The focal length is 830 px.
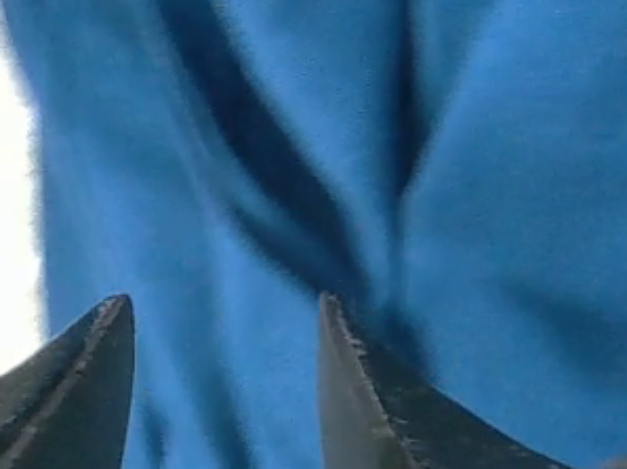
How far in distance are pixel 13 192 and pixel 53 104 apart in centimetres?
8.6

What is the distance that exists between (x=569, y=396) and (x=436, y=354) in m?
0.03

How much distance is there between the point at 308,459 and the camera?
0.645 feet

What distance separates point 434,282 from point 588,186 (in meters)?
0.04

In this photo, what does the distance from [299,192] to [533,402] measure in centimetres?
6.5

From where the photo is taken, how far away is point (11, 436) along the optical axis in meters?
0.08

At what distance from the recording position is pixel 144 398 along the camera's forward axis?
22.8cm

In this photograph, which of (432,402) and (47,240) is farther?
(47,240)

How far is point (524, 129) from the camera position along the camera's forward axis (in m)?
0.14

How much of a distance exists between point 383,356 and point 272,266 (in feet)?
0.25

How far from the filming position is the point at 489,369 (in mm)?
160

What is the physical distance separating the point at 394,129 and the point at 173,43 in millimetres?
63

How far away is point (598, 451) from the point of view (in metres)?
0.15

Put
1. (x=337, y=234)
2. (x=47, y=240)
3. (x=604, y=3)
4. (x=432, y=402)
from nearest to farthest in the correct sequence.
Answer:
(x=432, y=402) → (x=604, y=3) → (x=337, y=234) → (x=47, y=240)

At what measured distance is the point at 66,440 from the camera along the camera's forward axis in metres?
0.09

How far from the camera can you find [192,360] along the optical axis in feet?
0.69

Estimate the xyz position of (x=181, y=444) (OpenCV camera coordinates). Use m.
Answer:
(-0.036, 0.056, 0.221)

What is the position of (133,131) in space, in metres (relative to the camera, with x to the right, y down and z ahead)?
(-0.047, -0.027, 0.211)

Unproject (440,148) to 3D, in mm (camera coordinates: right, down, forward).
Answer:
(23, -16, 152)

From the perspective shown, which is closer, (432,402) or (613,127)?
(432,402)

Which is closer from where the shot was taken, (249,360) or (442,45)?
(442,45)

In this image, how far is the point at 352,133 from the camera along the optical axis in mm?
163

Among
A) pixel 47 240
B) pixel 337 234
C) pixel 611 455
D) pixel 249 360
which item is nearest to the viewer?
pixel 611 455
